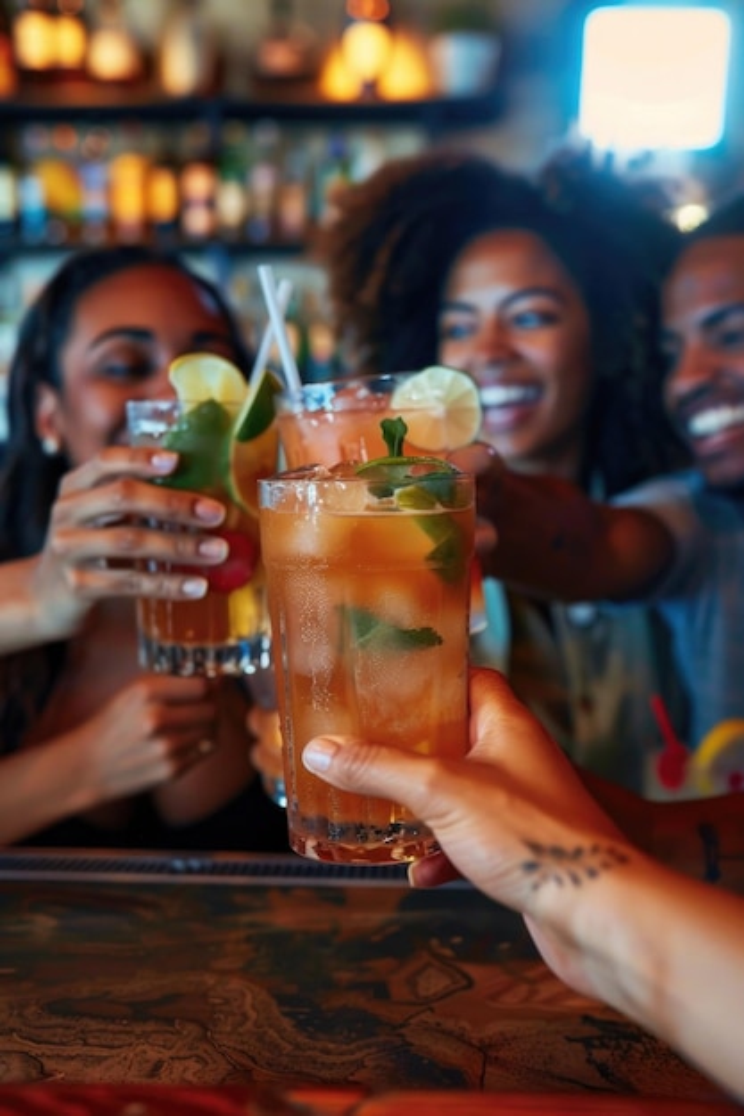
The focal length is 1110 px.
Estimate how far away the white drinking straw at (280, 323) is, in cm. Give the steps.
Edge pixels: (263, 264), (297, 398)
True size ~ 14.7 cm
Size in pixels = sqrt((297 - 263)**2 + (398 - 264)**2) = 138 px
Depth = focal length * true size / size in pixels = 1110 * 14.7 / 138 = 118.2 cm
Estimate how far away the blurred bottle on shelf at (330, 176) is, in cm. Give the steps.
Edge pixels: (331, 131), (326, 212)
True size ~ 30.8 cm
Size in pixels = sqrt((331 - 326)**2 + (212 - 131)**2) = 81 px
Depth = focal length * true size / size in pixels = 1110 * 30.8 / 81 = 422.1 cm
